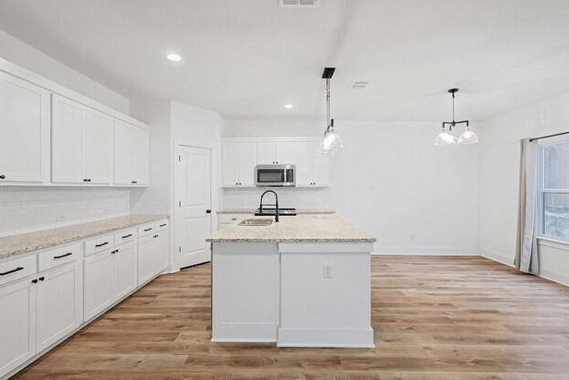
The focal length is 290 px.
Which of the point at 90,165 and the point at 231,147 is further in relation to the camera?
the point at 231,147

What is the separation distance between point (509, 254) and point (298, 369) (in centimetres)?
480

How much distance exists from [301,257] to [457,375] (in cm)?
138

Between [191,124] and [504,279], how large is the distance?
17.6 ft

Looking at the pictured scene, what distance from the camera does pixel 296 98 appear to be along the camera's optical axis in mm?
4393

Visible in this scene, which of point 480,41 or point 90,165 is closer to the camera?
point 480,41

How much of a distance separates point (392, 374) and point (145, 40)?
11.3ft

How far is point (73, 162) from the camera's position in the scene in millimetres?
2966

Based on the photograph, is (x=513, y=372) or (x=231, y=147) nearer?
(x=513, y=372)

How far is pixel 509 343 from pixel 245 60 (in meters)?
3.59

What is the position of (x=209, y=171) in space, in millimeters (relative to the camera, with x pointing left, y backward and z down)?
(1321, -5215, -335)

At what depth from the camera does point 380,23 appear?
2378mm

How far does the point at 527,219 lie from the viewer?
4527 millimetres

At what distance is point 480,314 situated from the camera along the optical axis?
309 cm

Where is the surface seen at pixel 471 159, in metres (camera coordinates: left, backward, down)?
(-3.71, -5.83, -0.61)

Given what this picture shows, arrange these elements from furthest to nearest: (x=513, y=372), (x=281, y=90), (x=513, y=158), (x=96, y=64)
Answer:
(x=513, y=158)
(x=281, y=90)
(x=96, y=64)
(x=513, y=372)

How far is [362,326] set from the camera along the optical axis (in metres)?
2.46

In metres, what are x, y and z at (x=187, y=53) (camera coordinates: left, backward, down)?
(0.97, -2.97, -1.37)

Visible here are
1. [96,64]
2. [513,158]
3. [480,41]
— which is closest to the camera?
[480,41]

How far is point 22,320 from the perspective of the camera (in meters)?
2.03

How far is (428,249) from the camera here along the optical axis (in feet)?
19.2

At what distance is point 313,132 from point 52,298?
15.6ft

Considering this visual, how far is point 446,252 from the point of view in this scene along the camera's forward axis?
583 cm
